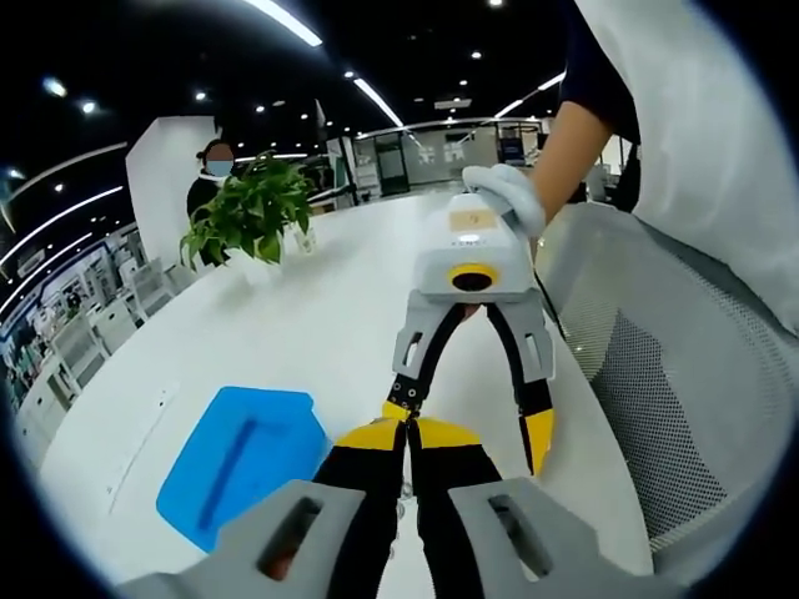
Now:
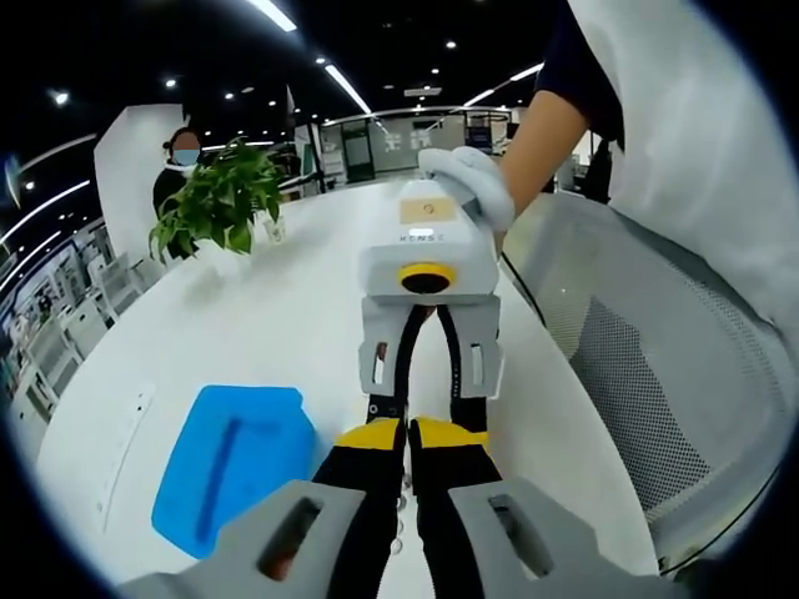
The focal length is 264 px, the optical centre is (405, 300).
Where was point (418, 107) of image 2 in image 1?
[450, 120]
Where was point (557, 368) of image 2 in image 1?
[576, 385]
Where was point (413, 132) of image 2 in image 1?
[446, 145]
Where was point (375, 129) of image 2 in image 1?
[408, 142]
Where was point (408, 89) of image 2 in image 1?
[438, 101]
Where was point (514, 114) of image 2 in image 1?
[544, 124]
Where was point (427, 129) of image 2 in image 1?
[459, 141]
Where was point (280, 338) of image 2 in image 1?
[302, 346]
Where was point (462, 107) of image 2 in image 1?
[493, 119]
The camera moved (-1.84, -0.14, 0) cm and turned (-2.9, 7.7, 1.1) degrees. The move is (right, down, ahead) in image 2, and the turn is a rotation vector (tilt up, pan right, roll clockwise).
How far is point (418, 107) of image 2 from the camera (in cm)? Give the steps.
Same point in image 1: (450, 120)
Lens distortion: too large to triangulate
Depth ≈ 460.7 cm
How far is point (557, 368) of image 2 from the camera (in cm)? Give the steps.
Same point in image 1: (576, 385)
Lens distortion: too large to triangulate
Depth ≈ 23.9 cm
